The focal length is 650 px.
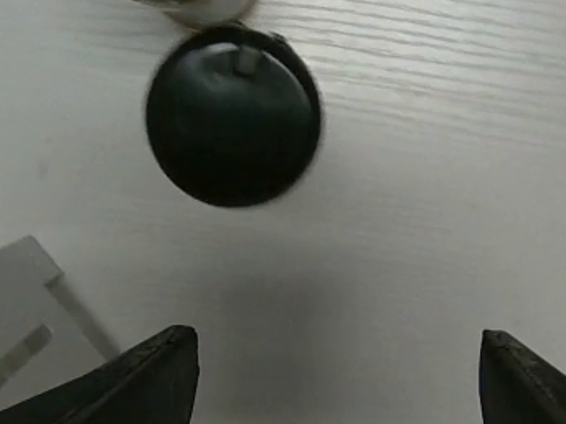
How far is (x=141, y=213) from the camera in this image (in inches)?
10.35

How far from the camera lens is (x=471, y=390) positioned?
0.890 ft

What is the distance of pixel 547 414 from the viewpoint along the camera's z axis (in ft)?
0.289

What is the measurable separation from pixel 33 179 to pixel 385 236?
0.453ft

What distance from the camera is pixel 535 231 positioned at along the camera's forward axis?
26.0cm

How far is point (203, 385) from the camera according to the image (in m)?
0.273

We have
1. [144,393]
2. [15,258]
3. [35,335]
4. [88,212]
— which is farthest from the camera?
[88,212]

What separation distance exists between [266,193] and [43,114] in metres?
0.138

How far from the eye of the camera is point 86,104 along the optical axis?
0.257m

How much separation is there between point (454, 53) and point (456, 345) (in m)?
0.120

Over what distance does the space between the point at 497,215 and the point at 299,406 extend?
0.117m

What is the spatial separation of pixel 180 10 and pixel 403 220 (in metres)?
0.118

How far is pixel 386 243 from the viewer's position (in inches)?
10.33

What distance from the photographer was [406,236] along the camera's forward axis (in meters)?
0.262

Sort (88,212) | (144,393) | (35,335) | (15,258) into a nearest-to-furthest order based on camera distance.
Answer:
(144,393) → (35,335) → (15,258) → (88,212)

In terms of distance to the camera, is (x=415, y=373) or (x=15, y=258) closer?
(x=15, y=258)

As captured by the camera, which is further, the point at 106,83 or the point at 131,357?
the point at 106,83

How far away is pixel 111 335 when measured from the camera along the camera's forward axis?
10.66 inches

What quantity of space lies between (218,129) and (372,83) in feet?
0.386

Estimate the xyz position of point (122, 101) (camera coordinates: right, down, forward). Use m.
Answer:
(-0.059, -0.041, 0.256)

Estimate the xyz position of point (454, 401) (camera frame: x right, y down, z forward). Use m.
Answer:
(0.075, 0.083, 0.272)

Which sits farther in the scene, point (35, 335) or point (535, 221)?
point (535, 221)

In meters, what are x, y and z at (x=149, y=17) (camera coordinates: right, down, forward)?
(-0.048, -0.071, 0.252)
